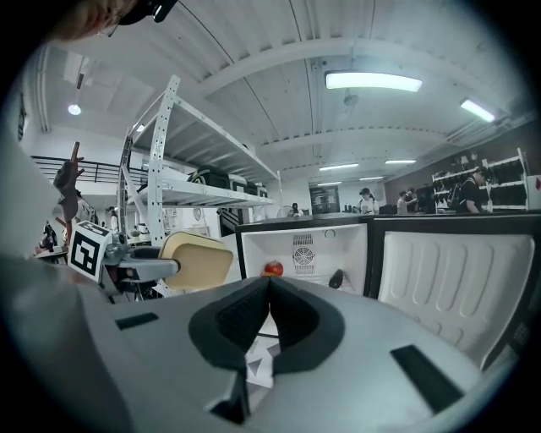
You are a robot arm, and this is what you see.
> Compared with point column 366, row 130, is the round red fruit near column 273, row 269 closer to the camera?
yes
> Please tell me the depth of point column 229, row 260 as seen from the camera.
~29.4 cm
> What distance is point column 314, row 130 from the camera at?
~232.1 cm
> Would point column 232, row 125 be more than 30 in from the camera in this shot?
yes
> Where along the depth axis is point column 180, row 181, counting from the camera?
~45.7 cm
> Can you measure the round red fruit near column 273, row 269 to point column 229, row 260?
~28.1 cm
